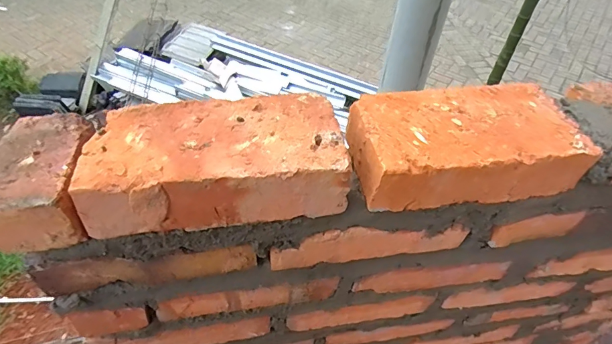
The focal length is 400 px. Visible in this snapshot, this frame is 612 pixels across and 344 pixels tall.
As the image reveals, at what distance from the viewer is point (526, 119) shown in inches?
11.22

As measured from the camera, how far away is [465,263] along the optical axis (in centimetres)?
35.2

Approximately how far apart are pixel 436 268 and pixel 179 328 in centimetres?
23.3

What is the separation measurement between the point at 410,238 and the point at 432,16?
168.9 centimetres

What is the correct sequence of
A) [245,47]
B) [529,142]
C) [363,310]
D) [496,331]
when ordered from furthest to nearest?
[245,47] > [496,331] > [363,310] > [529,142]

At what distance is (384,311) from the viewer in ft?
1.33

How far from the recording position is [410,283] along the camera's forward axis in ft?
1.20

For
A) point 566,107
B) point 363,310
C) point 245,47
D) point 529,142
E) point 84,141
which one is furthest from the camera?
point 245,47

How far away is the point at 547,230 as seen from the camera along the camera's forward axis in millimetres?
328

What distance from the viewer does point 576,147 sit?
0.881 feet

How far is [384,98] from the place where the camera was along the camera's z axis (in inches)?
11.53

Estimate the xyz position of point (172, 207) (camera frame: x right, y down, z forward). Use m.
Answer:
(-0.077, 0.020, 0.231)

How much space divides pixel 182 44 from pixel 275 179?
105.41 inches

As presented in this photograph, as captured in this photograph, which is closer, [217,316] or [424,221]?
[424,221]

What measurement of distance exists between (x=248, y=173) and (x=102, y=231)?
93 millimetres

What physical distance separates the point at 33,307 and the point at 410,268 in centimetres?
225.4

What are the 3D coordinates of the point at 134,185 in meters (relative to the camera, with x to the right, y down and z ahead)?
(-0.093, 0.007, 0.215)

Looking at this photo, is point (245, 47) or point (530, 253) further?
point (245, 47)

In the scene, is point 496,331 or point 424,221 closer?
point 424,221

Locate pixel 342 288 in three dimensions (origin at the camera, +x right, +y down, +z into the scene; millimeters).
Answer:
(32, 103, 354)

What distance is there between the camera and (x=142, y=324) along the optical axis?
1.064 feet

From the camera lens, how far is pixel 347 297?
1.206 ft

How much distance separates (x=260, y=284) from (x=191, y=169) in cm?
13.6
